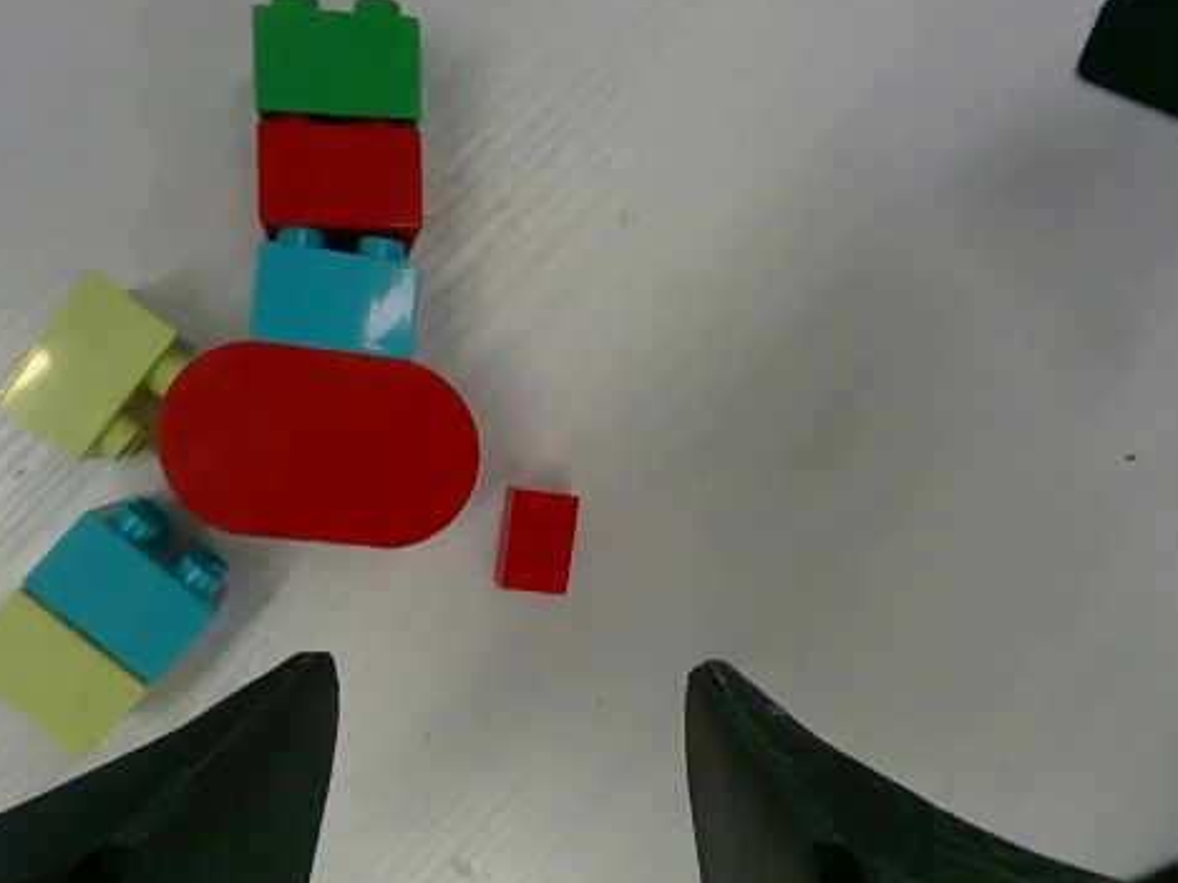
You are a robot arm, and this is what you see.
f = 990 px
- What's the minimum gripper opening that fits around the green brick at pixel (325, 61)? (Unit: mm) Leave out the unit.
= 20
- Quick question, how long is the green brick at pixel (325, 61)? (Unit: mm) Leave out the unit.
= 31
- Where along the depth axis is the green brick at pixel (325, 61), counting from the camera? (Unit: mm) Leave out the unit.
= 187
